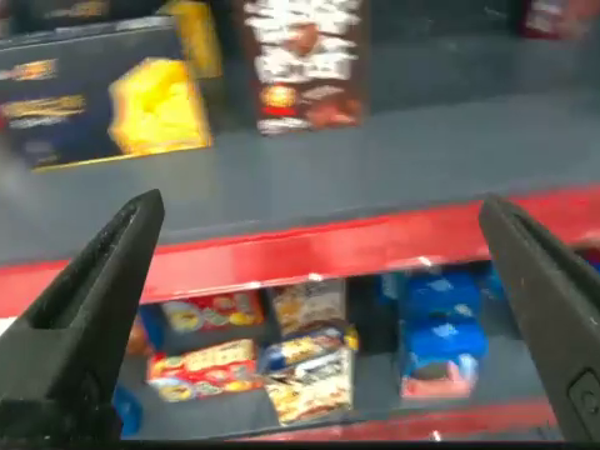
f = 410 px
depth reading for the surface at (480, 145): 33.8 cm
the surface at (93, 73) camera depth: 30.1 cm
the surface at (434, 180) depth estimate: 31.2 cm
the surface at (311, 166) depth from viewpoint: 33.2 cm
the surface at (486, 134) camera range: 34.9 cm
